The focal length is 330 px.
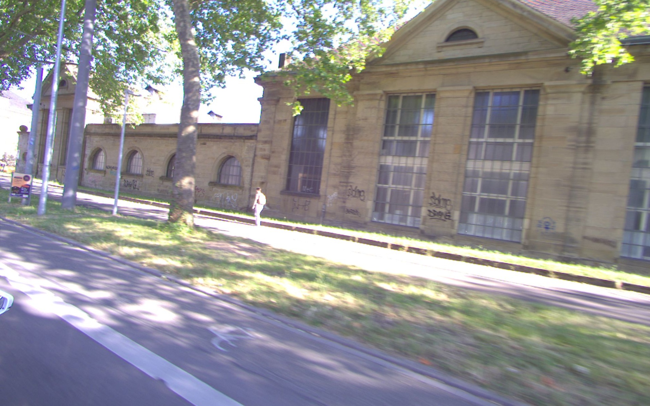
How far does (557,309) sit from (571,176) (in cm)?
872

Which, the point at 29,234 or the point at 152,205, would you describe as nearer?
the point at 29,234

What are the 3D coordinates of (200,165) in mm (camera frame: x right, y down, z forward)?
(-8623, -3061, 22807)

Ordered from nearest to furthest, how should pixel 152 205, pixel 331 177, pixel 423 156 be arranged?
pixel 423 156, pixel 331 177, pixel 152 205

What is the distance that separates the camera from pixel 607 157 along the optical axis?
491 inches

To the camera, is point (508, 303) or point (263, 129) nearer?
point (508, 303)

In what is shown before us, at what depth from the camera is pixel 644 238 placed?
12131mm

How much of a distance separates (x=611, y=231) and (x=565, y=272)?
398cm

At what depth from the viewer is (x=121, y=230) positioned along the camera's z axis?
9.23 meters

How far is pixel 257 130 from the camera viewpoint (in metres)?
20.6

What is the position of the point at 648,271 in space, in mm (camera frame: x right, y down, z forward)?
(11271, 2011, 11700)

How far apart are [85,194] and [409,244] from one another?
22.3 meters

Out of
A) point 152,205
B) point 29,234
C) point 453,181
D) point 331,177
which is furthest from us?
point 152,205

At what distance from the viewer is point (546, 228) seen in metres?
13.0

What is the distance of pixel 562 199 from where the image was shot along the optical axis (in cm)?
1283

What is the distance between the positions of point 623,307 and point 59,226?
47.1 feet

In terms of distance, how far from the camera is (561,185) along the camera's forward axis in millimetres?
12844

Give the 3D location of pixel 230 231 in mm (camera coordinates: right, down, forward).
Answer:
(-3623, 711, 12656)

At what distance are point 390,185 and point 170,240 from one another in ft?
36.0

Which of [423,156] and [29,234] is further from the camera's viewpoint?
[423,156]

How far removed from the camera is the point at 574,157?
41.9ft

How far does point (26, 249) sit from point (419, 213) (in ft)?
45.3

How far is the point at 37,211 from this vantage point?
39.1 feet
